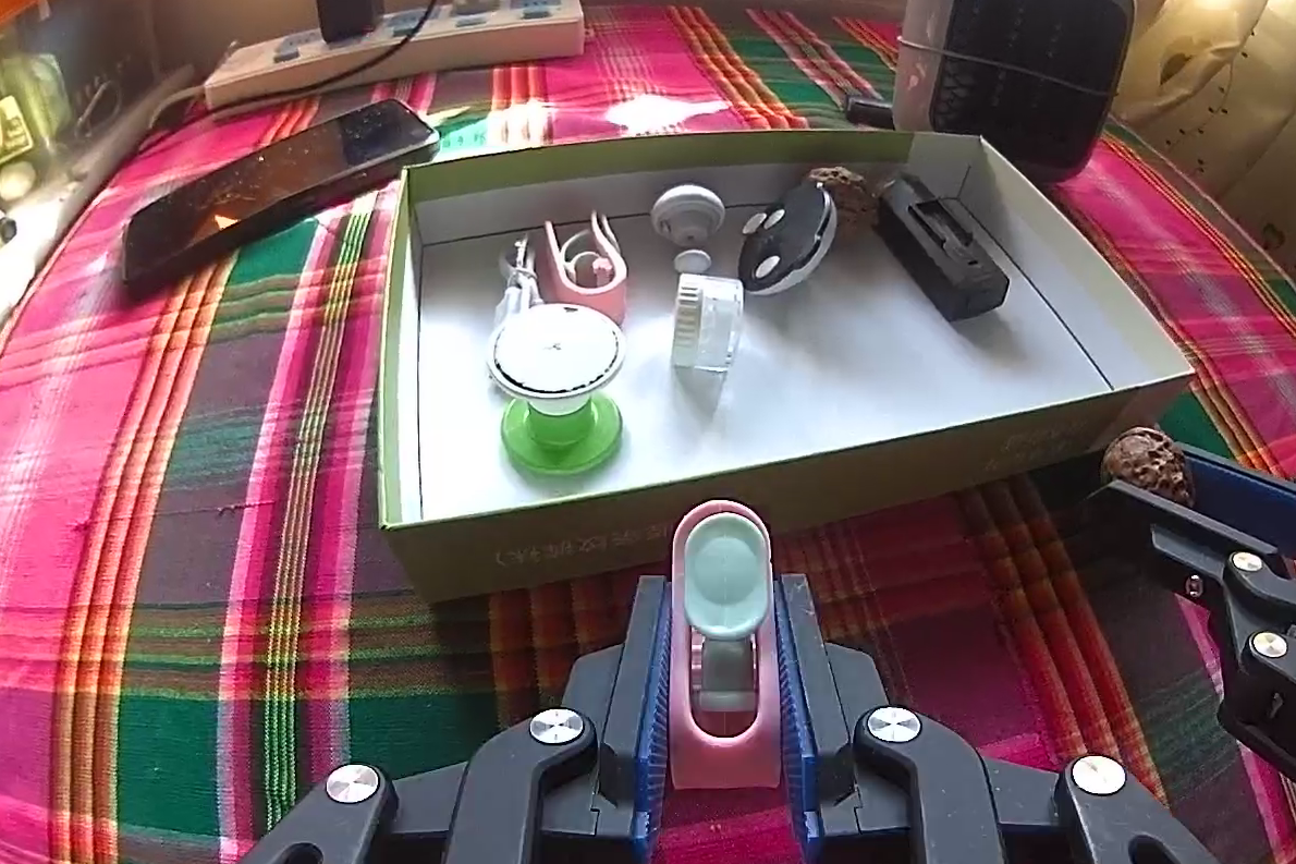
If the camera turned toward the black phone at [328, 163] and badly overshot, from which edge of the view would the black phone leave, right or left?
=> right
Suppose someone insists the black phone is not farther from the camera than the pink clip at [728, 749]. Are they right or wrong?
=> wrong
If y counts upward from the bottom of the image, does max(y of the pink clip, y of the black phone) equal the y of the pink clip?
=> no
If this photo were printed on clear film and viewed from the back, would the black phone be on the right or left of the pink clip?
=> right
